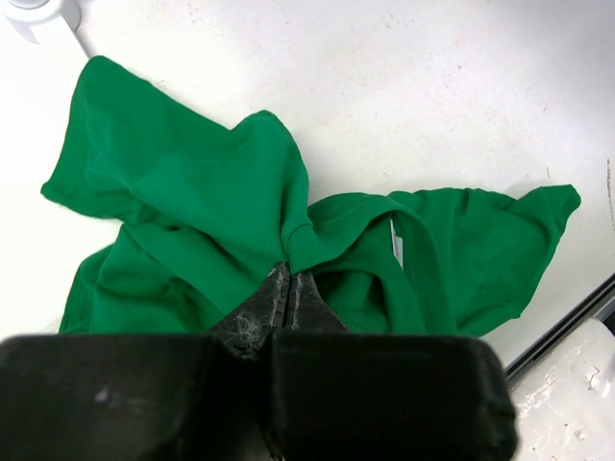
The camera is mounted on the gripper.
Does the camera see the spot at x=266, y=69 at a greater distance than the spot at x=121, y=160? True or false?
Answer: true
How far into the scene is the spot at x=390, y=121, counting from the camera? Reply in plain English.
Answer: It's roughly 36 cm from the lens.
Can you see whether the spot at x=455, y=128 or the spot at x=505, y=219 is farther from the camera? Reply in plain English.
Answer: The spot at x=455, y=128 is deeper.
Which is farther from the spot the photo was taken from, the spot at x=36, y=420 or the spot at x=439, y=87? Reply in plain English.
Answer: The spot at x=439, y=87.
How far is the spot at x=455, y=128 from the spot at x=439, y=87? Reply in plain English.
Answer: It comes to 5 cm.
